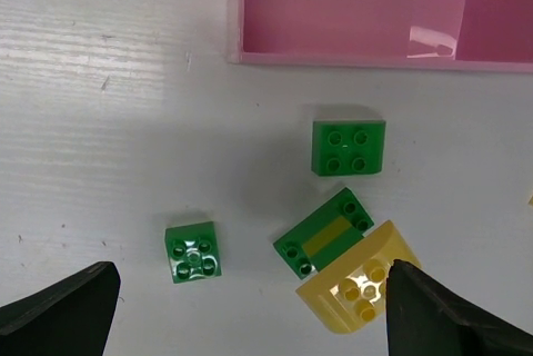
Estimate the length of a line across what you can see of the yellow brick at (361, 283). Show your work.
Physical span: about 5.9 cm
Edges: (319, 316), (409, 248)
Span in the image = sqrt((409 - 319)^2 + (316 - 248)^2) = 113 px
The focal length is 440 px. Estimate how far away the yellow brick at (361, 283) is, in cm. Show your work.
Distance = focal length * physical span / span in the image = 440 * 5.9 / 113 = 23.0 cm
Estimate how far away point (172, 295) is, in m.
0.303
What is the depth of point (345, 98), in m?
0.273
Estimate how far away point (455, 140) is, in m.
0.293
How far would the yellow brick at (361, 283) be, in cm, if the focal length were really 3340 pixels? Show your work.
Distance = focal length * physical span / span in the image = 3340 * 5.9 / 113 = 174.4 cm
